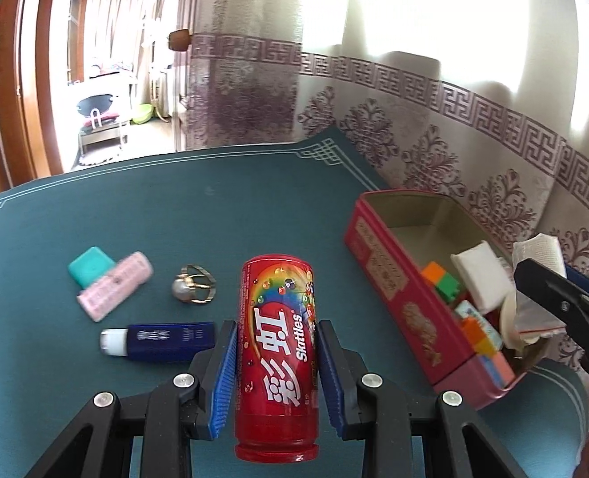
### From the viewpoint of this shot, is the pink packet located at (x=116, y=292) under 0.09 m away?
Nope.

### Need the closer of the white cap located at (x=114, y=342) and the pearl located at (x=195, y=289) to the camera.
The white cap.

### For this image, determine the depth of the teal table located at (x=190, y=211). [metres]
0.314 m.

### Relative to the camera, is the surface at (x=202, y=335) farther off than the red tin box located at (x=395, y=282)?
Nope.

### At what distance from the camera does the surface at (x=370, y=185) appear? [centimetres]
44.3 cm.

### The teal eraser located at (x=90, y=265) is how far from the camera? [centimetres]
20.1 cm.

